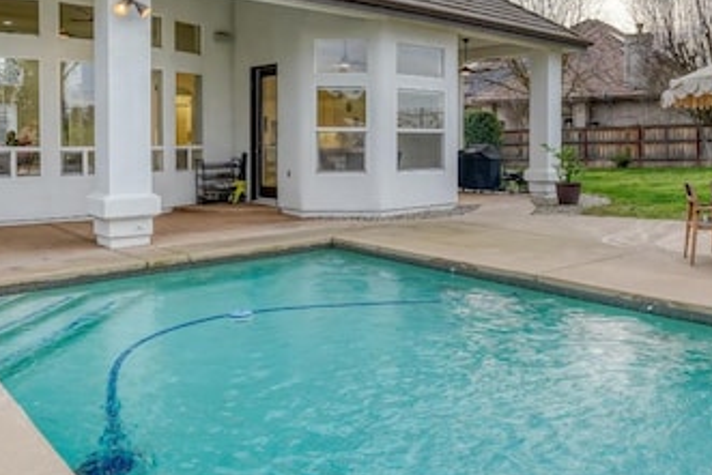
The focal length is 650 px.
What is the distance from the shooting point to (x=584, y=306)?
5703mm

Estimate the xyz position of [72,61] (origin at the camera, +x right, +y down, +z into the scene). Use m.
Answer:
(-4.16, -2.69, 10.28)

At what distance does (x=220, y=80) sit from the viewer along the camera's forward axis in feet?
39.5

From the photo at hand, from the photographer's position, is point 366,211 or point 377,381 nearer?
point 377,381

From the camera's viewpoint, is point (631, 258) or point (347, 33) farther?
point (347, 33)

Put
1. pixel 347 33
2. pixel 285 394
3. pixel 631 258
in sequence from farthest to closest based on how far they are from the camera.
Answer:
pixel 347 33, pixel 631 258, pixel 285 394

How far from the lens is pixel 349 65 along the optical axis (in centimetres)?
1026

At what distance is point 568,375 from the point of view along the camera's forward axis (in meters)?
4.36

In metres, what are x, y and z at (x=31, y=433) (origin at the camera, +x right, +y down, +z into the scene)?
(-1.37, 0.82, 3.24)

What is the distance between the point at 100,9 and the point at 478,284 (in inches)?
211

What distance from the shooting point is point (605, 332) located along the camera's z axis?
5.06 meters

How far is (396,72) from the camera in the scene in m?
10.3

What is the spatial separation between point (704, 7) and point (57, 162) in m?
20.3

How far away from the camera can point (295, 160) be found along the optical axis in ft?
34.8

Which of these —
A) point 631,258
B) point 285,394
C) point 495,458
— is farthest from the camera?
point 631,258

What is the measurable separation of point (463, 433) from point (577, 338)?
5.61ft

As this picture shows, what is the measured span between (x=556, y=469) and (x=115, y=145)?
637 centimetres

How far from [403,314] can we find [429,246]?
7.06ft

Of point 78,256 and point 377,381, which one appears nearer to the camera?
point 377,381

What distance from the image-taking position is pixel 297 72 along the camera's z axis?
34.1 feet

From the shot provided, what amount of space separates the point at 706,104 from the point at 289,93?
635 centimetres

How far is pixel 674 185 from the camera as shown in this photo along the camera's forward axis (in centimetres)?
1407

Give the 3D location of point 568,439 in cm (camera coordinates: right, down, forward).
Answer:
(117, 109, 355)
